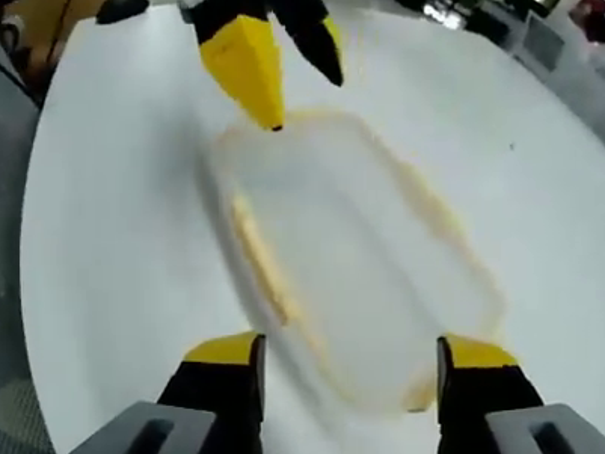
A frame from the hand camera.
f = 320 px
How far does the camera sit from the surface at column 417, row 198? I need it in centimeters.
approximately 27.7 cm
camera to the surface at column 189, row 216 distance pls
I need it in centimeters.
approximately 22.1 cm
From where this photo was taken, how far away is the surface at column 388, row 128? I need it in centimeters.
approximately 33.2 cm
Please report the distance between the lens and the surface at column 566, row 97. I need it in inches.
approximately 27.3 in
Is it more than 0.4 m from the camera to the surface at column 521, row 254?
no
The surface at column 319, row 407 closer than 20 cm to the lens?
yes
